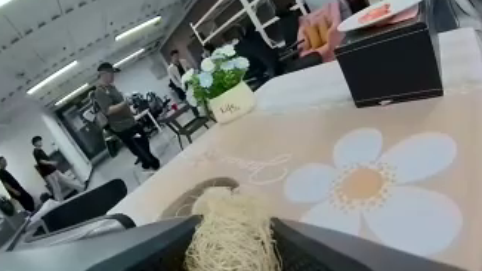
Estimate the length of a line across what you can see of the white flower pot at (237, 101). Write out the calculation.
Physical size ≈ 11.9 cm
Opposite edges: (213, 115), (252, 93)
Size in the image = √((252 − 213)² + (115 − 93)²) = 45 px
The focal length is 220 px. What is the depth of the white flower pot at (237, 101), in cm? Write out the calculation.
Depth = focal length × physical size ÷ size in the image = 220 × 11.9 ÷ 45 = 58.2 cm
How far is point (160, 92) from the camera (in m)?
4.564
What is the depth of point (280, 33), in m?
3.433
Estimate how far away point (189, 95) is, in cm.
58.2
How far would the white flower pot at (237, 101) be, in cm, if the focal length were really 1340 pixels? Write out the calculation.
Depth = focal length × physical size ÷ size in the image = 1340 × 11.9 ÷ 45 = 354.4 cm
